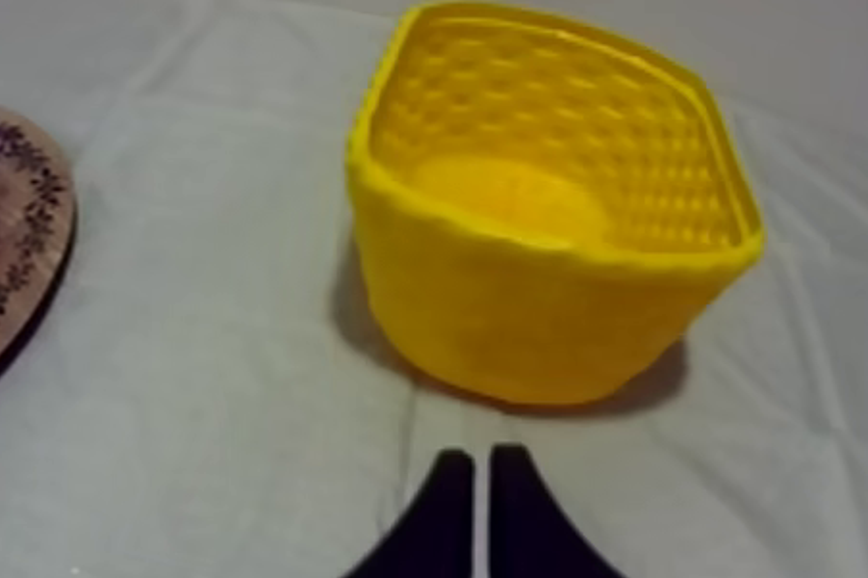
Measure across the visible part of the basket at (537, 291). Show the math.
Actual span ≈ 16.3 cm
Edges: (345, 150), (740, 275)
Apparent span = sqrt((740 - 345)^2 + (275 - 150)^2) = 414 px
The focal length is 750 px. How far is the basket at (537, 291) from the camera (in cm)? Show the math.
Depth = focal length * actual span / apparent span = 750 * 16.3 / 414 = 29.5 cm
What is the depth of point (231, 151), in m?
0.43
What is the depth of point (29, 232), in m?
0.33
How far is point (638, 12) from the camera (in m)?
0.61
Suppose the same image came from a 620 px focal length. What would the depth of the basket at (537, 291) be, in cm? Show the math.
Depth = focal length * actual span / apparent span = 620 * 16.3 / 414 = 24.4 cm
